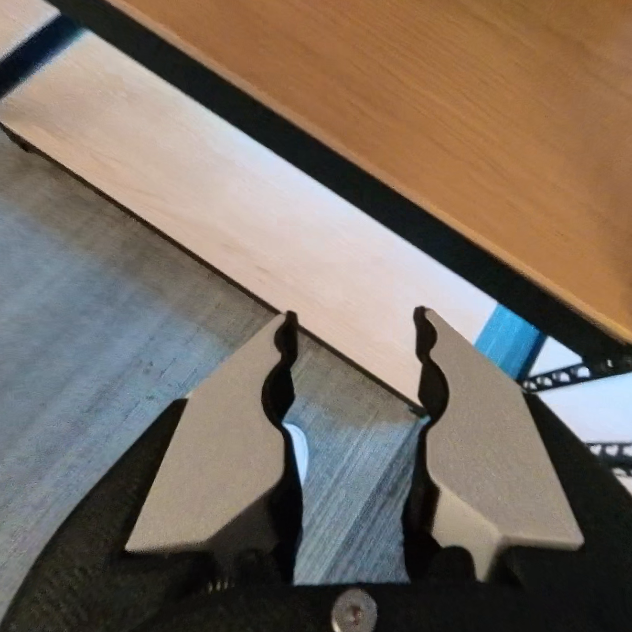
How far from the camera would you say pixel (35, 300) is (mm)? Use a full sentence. Pixel (35, 300) sits 966 millimetres from the camera.
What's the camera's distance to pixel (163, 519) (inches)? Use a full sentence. Along the camera's viewing axis, pixel (163, 519) is 2.6 inches out.
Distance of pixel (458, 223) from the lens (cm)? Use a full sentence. Pixel (458, 223) has a depth from the camera of 29.4 centimetres.
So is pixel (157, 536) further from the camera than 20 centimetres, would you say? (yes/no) No
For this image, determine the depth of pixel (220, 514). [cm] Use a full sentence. The camera sees pixel (220, 514) at a depth of 6.6 centimetres.
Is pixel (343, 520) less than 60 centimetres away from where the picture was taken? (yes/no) No
